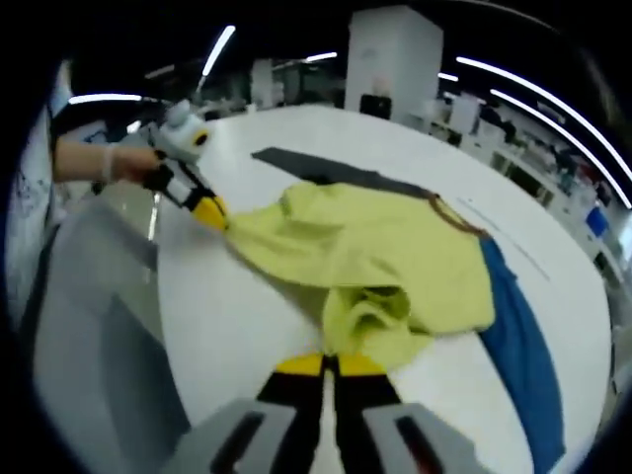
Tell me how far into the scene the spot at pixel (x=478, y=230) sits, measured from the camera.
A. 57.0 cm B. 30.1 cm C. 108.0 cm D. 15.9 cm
B

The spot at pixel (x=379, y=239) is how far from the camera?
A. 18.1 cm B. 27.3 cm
B

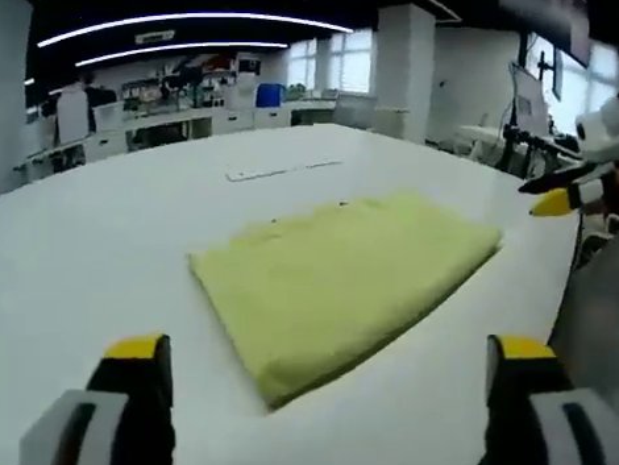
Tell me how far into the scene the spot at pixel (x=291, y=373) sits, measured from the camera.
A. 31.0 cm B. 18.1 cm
B

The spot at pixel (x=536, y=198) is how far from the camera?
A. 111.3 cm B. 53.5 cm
B

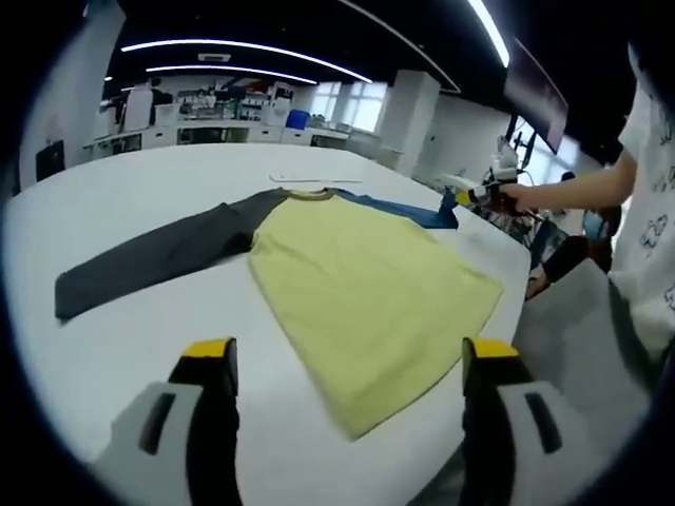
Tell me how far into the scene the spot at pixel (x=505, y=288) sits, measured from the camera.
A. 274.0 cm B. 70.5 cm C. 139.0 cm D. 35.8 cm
D

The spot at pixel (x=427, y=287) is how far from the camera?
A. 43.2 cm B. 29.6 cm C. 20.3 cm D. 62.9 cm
B

